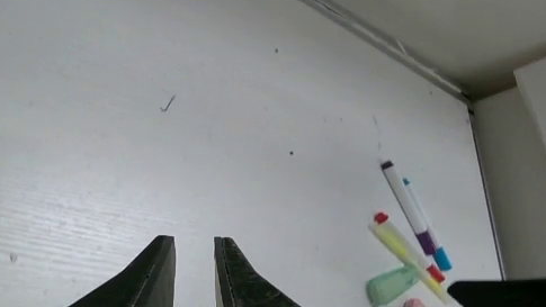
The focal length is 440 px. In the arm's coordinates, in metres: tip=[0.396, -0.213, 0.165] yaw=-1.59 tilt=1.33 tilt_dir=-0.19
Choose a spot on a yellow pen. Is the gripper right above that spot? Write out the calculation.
Yellow pen: pixel (383, 235)
Where the gripper would land: (55, 300)
Gap right in the picture ≈ 0.336 m
Gap up in the picture ≈ 0.096 m
Picture right, in the arm's axes = (cos(yaw), sin(yaw)) = (cos(-1.59), sin(-1.59)) = (-0.019, -1.000)
Picture up, in the arm's axes = (-sin(yaw), cos(yaw)) = (1.000, -0.019)
Move = gap right * picture right + gap up * picture up = 0.336 * (-0.019, -1.000) + 0.096 * (1.000, -0.019) = (0.090, -0.338) m
Goal = tip + move = (0.396, -0.213) + (0.090, -0.338) = (0.486, -0.551) m
Length of the move = sqrt(0.090^2 + (-0.338)^2) = 0.350 m
Lined up (within 0.02 m)? 0.350 >= 0.02, so no
